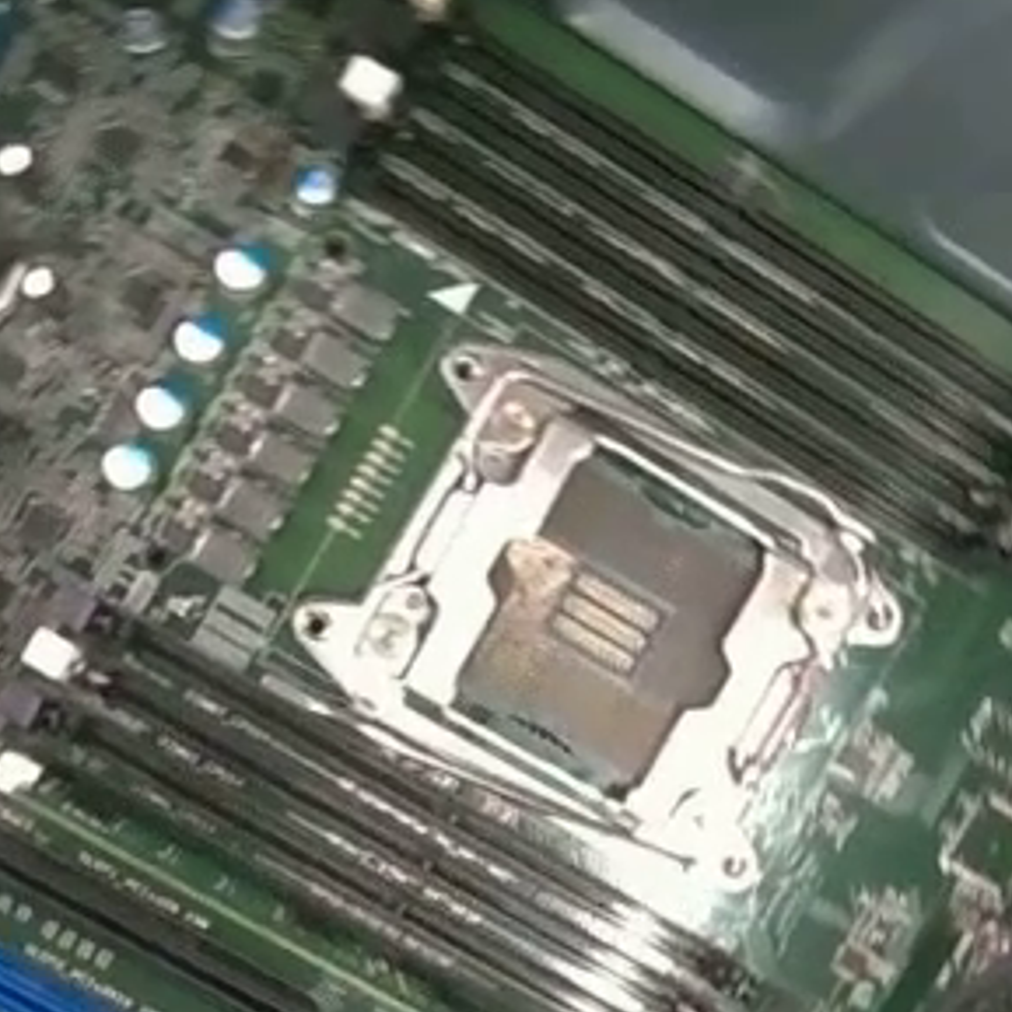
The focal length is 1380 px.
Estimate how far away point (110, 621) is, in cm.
24.7
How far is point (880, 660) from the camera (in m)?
0.268
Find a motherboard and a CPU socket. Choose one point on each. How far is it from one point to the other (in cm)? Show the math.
Motherboard: pixel (449, 590), depth ≈ 25.5 cm
CPU socket: pixel (604, 625), depth ≈ 26.2 cm
Difference across the image ≈ 3.0 cm
Depth difference = 26.2 − 25.5 = 0.7 cm
Distance = √(difference across the image² + depth difference²) = √(3.0² + 0.7²) = 3.1 cm
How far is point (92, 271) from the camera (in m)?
0.253
